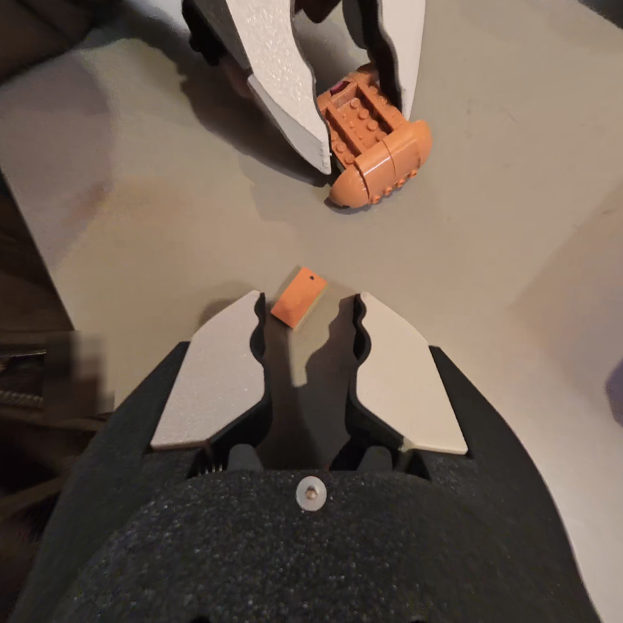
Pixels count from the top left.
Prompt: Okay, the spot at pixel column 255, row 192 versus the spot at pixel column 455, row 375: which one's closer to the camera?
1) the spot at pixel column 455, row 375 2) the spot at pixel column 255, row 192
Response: 1)

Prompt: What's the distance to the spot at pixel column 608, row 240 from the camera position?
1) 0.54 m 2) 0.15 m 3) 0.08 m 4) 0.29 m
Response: 2)

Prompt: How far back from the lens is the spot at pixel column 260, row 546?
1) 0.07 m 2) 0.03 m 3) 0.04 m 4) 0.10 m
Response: 3)

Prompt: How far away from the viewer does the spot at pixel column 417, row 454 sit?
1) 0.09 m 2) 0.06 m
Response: 2)

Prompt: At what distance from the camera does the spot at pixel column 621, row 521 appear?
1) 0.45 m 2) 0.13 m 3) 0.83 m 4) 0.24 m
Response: 2)

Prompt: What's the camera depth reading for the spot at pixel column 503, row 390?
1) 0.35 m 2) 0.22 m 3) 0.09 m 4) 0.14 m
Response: 4)

